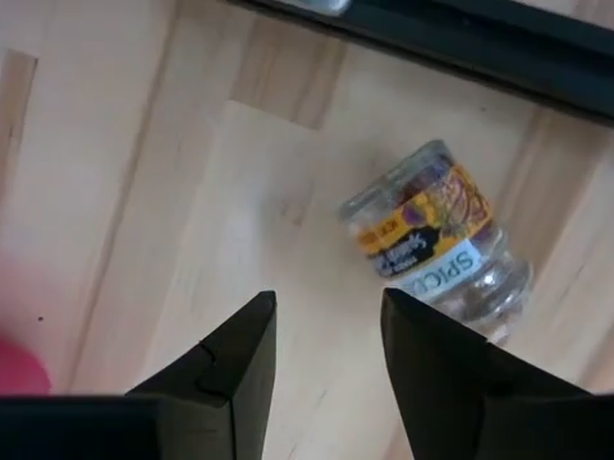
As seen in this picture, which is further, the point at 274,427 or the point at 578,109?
the point at 274,427

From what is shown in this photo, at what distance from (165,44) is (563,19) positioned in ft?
0.454

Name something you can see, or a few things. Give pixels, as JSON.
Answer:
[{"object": "small glass spice jar", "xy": [430, 237]}]

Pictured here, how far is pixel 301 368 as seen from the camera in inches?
6.73

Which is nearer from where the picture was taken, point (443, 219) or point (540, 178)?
point (443, 219)

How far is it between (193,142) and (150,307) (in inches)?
2.93

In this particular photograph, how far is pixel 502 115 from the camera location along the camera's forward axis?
0.147 metres

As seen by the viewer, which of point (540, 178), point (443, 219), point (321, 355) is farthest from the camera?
point (321, 355)

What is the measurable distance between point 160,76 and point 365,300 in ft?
0.401

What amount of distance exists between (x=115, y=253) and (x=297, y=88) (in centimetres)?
10.5

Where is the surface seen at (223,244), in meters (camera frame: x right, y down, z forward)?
(-0.035, 0.006, 0.170)

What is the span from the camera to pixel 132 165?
173 millimetres

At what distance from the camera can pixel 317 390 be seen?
17.1 centimetres

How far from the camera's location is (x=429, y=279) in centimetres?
12.7

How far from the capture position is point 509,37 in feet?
0.412

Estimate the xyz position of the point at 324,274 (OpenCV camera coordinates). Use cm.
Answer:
(0.7, 1.7, 16.5)

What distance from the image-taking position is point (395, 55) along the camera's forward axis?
15.0 centimetres

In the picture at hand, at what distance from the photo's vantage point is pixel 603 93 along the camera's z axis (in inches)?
4.86
